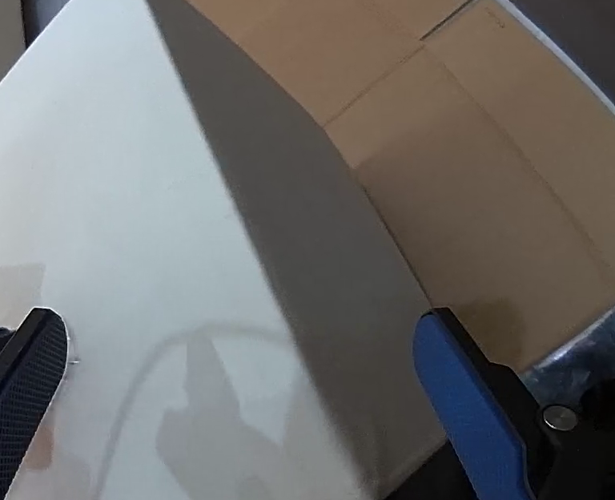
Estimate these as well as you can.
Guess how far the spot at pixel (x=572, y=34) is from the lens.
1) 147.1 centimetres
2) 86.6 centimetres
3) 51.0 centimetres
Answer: 3)
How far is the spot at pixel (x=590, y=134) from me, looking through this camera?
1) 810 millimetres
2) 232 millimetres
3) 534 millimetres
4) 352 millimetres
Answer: 3)
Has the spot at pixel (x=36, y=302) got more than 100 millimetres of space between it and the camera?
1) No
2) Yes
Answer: 2)
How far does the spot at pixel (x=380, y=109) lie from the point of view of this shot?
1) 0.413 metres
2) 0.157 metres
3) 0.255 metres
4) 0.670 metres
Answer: 4)
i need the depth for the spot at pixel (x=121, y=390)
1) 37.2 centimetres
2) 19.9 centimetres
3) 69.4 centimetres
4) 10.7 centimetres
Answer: 2)
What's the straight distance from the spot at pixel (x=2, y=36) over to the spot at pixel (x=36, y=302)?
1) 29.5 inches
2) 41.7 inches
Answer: 2)
